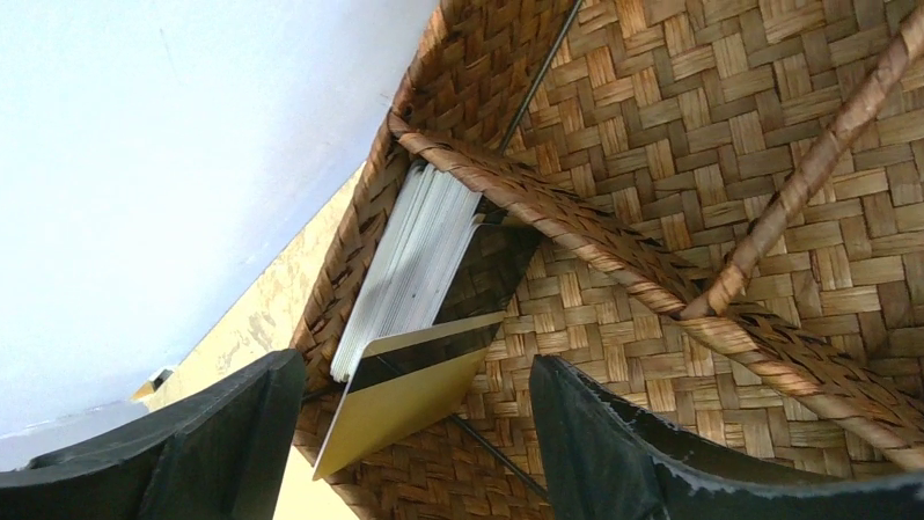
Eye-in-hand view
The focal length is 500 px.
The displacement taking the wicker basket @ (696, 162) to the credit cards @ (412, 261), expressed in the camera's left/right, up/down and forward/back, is 95 mm left, 33 mm down and 6 mm back.
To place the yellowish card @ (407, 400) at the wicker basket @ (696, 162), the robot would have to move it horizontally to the right in the image.
